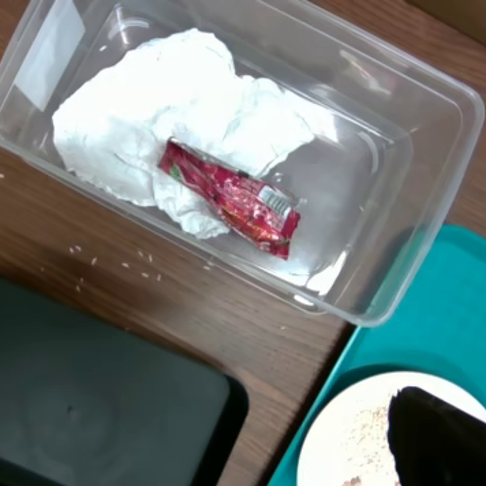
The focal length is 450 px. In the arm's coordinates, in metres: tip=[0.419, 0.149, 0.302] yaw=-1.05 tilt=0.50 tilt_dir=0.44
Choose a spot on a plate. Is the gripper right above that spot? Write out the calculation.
Plate: at (337, 470)
Spot straight below the gripper: (164, 299)
Error right in the picture: about 0.156 m
Error up in the picture: about -0.150 m
Picture right, in the arm's axes = (cos(yaw), sin(yaw)) = (cos(-1.05), sin(-1.05)) = (0.498, -0.867)
Picture up, in the arm's axes = (-sin(yaw), cos(yaw)) = (0.867, 0.498)
Move = error right * picture right + error up * picture up = 0.156 * (0.498, -0.867) + (-0.150) * (0.867, 0.498) = (-0.052, -0.210) m
New position = tip + move = (0.419, 0.149) + (-0.052, -0.210) = (0.367, -0.061) m
Length of the move = sqrt((-0.052)^2 + (-0.210)^2) = 0.216 m
Lined up (within 0.02 m)? 0.216 >= 0.02, so no
